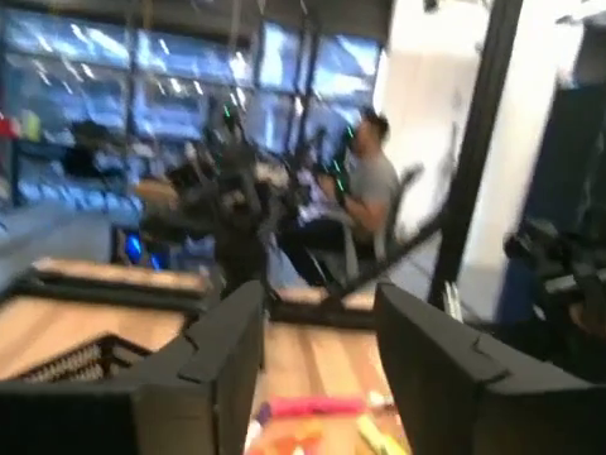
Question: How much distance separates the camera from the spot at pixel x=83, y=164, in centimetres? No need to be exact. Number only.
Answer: 395

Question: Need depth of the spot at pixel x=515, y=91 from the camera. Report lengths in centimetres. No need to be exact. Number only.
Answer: 352

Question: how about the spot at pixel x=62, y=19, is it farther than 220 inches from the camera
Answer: no

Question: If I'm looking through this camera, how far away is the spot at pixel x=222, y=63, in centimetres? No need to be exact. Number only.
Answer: 389

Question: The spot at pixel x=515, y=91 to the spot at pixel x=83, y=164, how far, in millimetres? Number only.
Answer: 4021

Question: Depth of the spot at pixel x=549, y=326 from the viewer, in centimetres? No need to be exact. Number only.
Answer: 78

